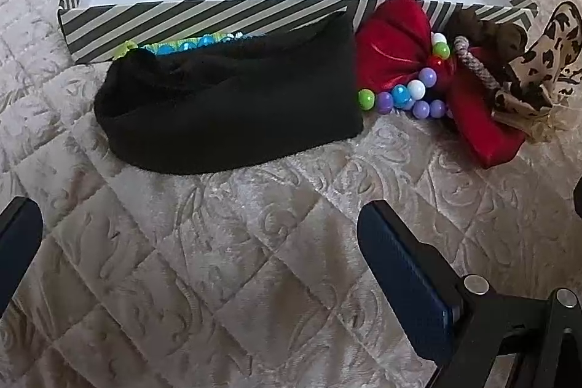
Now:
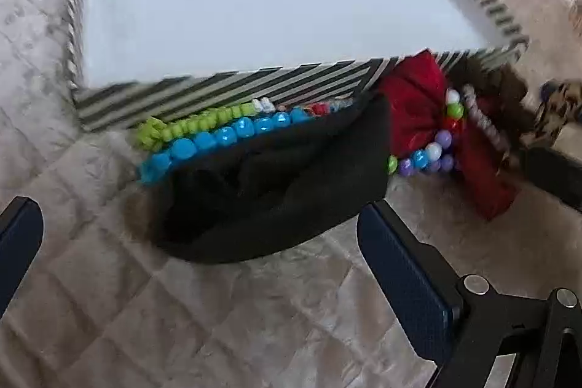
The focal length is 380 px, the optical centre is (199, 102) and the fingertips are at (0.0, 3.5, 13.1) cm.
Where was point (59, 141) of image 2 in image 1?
[49, 69]
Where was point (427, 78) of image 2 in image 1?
[409, 19]
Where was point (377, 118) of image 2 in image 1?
[337, 39]
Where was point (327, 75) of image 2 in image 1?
[300, 12]
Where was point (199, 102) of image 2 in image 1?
[174, 32]
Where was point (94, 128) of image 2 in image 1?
[82, 58]
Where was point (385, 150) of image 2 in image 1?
[351, 76]
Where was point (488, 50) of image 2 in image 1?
[486, 7]
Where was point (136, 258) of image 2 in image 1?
[93, 163]
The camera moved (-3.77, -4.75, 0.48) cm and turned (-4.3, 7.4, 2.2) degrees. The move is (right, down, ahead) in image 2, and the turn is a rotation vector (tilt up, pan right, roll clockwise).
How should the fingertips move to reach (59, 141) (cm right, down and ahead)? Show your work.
Match in image 1: (49, 69)
Lens distortion: small
Corrected for the turn = (49, 69) rotated by (4.3, -7.4, -2.2) degrees = (-15, 44)
Disparity in y = 44 - 141 = -97 px
Pixels from centre = 44 - 102 = -58 px
Depth = (focal length × move down - pixels from centre × move ahead) / disparity = (380 × (-4.75) - (-58) × 0.48) / (-97) = (-1805 - (-27.84)) / (-97) = -1777.16 / (-97) = 18.3 cm
Right of the camera ≈ -7.1 cm
Down from the camera ≈ 2.0 cm
Offset = (right, down, depth) - fingertips = (-7.1, 2.0, 18.3) - (0.0, 3.5, 13.1) = (-7.1, -1.5, 5.2) cm
Would closing now pinch that exact spot? no
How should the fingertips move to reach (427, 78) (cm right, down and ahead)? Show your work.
Match in image 1: (409, 19)
Lens distortion: too large to triangulate
Depth by eye ≈ 17.4 cm
Right of the camera ≈ 12.0 cm
Down from the camera ≈ -1.3 cm
Offset = (right, down, depth) - fingertips = (12.0, -1.3, 17.4) - (0.0, 3.5, 13.1) = (12.0, -4.8, 4.3) cm
Would closing now pinch that exact spot? no
